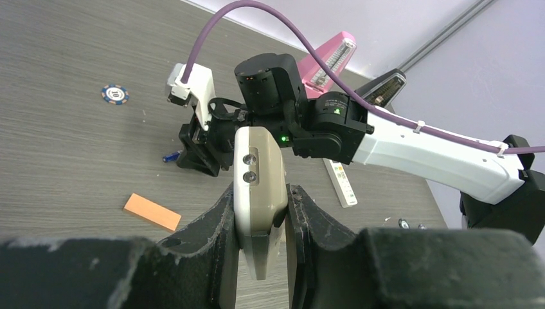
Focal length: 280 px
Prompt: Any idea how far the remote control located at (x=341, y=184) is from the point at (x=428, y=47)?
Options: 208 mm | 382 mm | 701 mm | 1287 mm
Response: 701 mm

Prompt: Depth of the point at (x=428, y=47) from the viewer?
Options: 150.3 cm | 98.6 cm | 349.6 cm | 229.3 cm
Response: 98.6 cm

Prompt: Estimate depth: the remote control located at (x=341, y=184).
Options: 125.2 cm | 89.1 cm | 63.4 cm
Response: 63.4 cm

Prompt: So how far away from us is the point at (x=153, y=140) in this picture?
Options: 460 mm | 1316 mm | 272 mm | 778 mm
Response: 460 mm

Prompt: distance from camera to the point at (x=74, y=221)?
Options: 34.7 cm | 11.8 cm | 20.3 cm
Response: 34.7 cm

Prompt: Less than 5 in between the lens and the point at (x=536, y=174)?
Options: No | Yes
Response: No

